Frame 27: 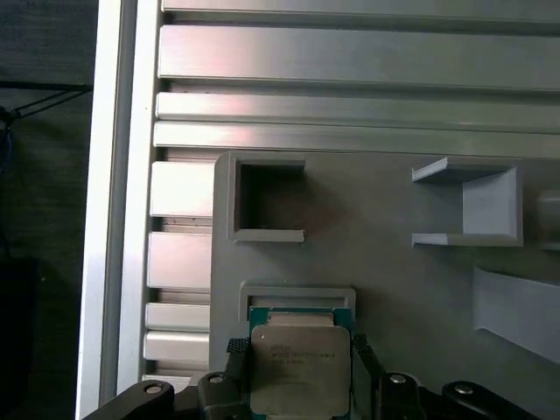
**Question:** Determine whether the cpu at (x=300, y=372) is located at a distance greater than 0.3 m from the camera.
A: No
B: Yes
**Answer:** A

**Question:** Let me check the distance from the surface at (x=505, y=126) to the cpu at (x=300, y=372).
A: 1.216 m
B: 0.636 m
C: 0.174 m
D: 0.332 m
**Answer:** C

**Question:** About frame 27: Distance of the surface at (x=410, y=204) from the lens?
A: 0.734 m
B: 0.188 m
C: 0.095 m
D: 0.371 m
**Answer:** B

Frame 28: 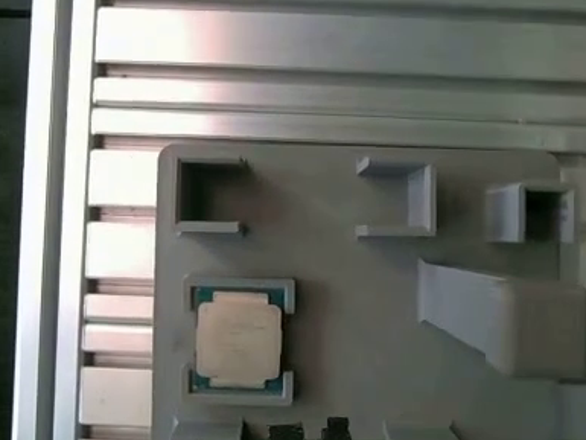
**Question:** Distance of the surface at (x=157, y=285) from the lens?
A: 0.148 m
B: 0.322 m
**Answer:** B

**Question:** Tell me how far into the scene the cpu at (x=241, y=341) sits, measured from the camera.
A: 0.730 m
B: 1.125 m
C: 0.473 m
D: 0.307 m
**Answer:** D

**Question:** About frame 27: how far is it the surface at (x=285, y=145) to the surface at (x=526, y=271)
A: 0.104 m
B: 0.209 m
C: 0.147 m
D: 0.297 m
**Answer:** C

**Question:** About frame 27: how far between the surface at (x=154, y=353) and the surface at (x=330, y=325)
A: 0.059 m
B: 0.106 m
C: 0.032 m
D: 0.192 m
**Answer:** B

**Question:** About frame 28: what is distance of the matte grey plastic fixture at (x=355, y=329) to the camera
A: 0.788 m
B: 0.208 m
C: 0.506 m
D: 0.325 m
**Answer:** D

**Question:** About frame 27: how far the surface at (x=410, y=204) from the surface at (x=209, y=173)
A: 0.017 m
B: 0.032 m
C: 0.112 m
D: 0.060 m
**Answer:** C

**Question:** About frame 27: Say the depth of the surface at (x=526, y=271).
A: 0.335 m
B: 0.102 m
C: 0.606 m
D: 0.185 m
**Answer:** D

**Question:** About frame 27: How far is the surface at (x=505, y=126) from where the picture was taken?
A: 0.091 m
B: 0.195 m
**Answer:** B

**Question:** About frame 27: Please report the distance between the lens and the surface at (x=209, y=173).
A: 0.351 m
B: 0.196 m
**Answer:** B

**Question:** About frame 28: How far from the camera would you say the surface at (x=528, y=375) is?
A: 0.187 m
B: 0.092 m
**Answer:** A

